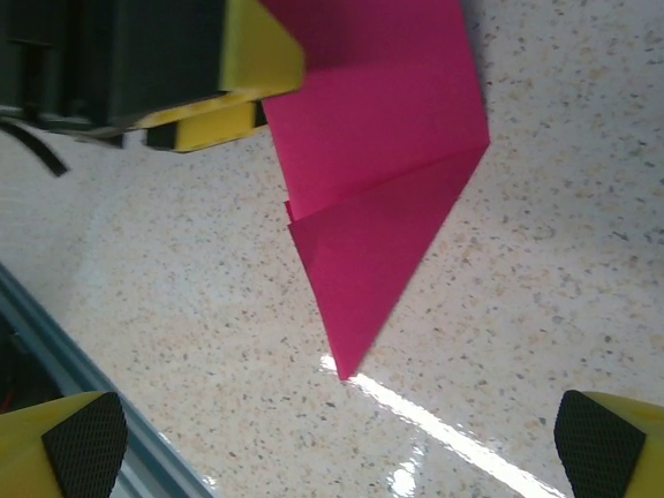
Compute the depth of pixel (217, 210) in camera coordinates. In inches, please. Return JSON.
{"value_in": 11.8}
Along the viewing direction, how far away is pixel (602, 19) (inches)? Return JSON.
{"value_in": 6.7}
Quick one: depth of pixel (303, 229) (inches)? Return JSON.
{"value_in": 8.2}
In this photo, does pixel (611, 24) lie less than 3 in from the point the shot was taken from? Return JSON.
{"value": false}
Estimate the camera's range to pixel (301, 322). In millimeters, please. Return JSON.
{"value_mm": 250}
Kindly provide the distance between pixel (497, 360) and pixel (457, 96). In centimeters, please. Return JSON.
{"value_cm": 11.4}
